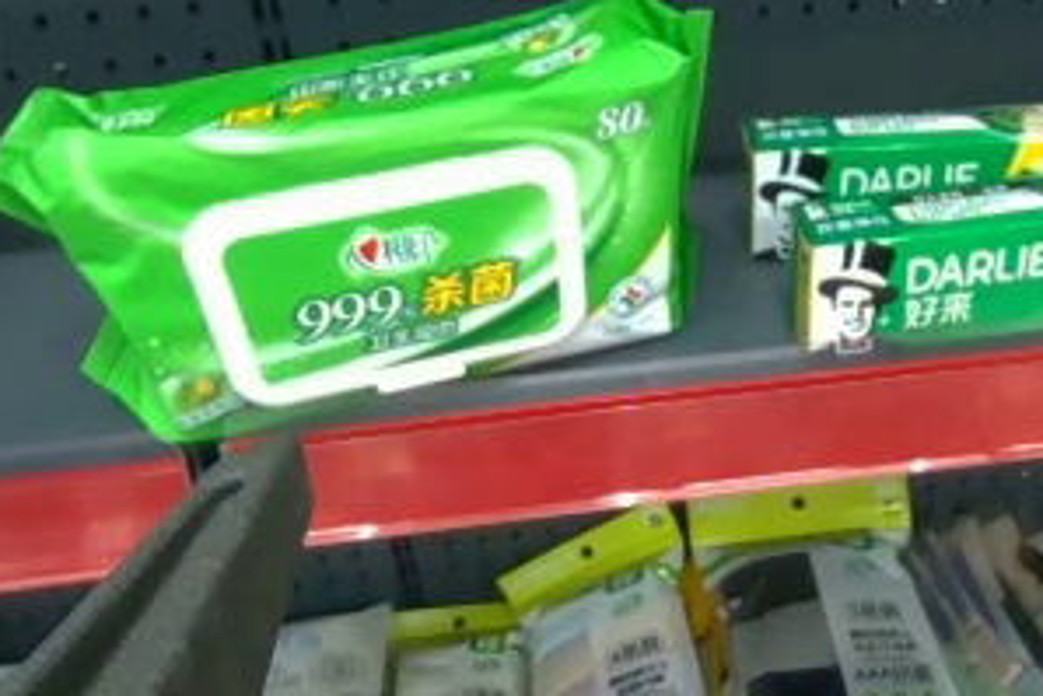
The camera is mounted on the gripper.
Q1. To get rid of the green wipes pack at 365,218 with a single half-width crop, which side should I cut away, left or right?
A1. left

Q2. If the image were cropped to keep only x < width / 2, would the green wipes pack at 365,218 be cut out?
A2. no

